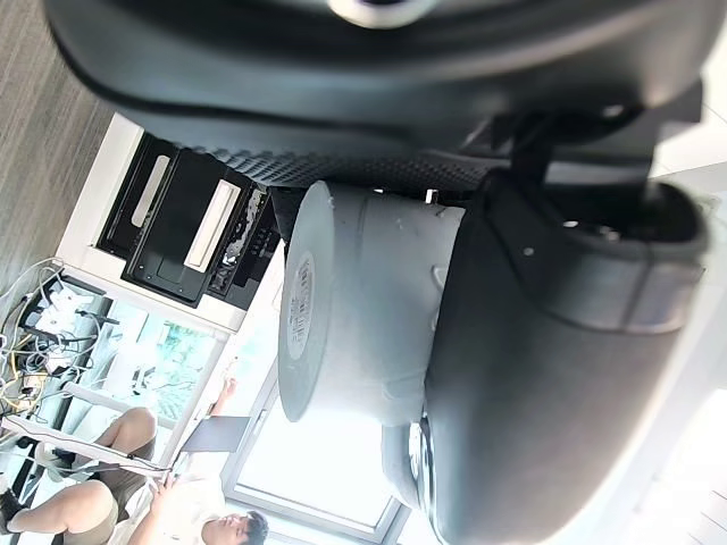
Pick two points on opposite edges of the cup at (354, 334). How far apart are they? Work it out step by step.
Physical size ≈ 5.3 cm
Endpoints: (336, 420), (384, 194)
Size in pixels = √((384 − 336)² + (420 − 194)²) = 231 px
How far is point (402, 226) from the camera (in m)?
0.077
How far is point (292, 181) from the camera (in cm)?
9.4
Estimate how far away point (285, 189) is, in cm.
10.3
